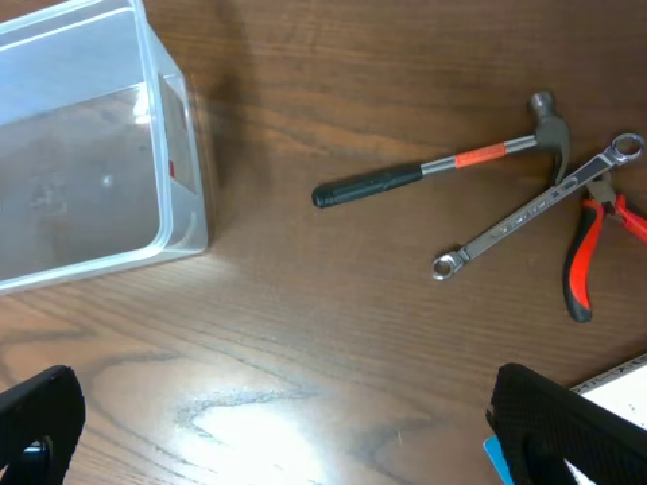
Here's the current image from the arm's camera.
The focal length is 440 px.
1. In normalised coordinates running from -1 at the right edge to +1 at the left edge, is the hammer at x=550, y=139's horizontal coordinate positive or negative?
negative
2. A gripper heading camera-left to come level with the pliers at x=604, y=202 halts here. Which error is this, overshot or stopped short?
overshot
